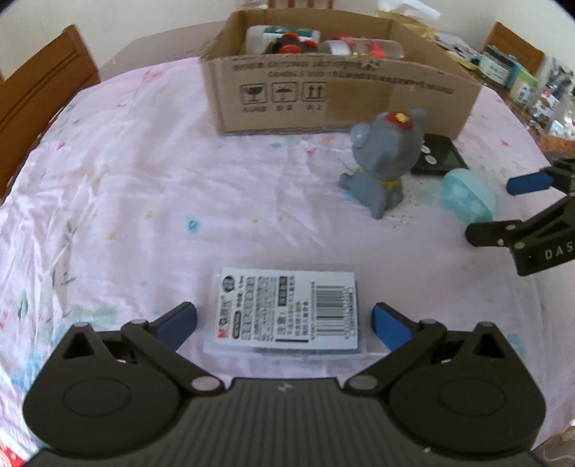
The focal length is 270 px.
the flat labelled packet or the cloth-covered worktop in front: flat labelled packet
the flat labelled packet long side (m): 0.079
